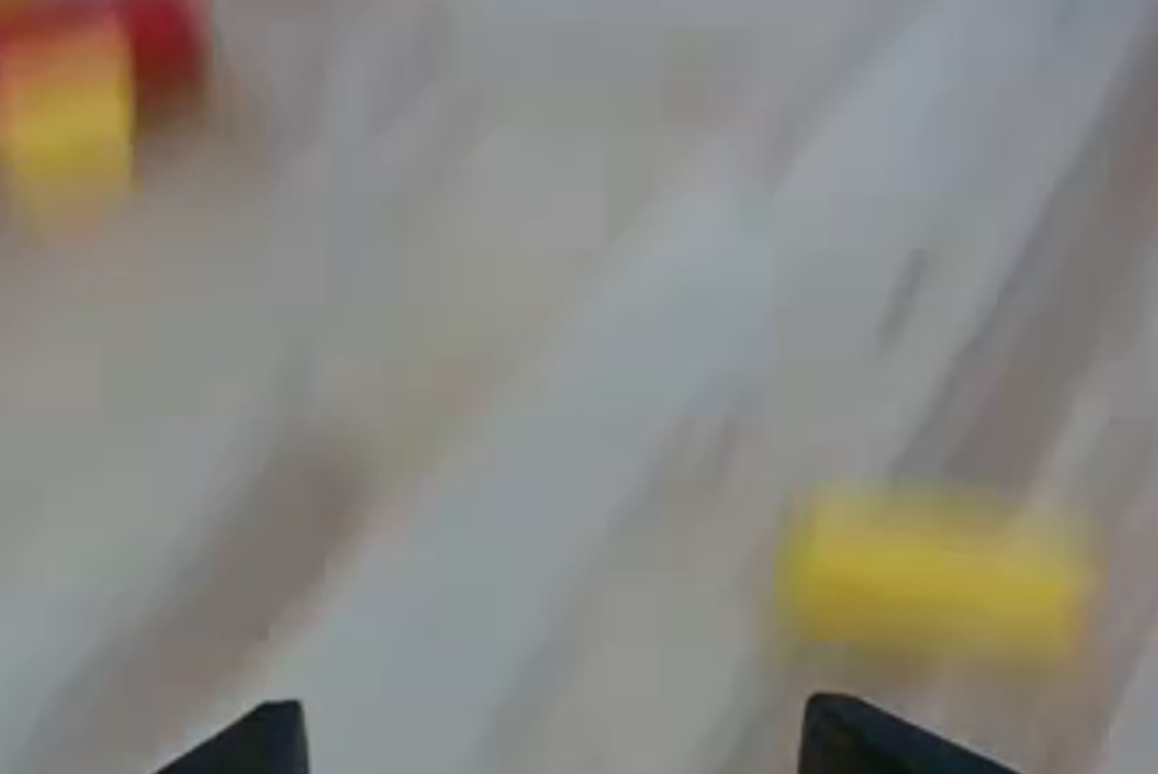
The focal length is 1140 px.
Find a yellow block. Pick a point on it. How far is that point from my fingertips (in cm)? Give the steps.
Where the fingertips would meet: pixel (553, 753), depth: about 11.0 cm
Yellow block: pixel (914, 572), depth: about 27.4 cm
Ahead = object depth - fingertip depth = 27.4 - 11.0 = 16.4 cm
Right of the fingertips: about 10.3 cm
Down from the fingertips: about -1.5 cm
Straight-line distance = sqrt(ahead^2 + right^2 + down^2) = sqrt(16.4^2 + 10.3^2 + (-1.5)^2) = 19.4 cm
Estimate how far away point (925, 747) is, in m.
0.093
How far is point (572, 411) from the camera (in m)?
0.292
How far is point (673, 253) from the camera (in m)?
0.319
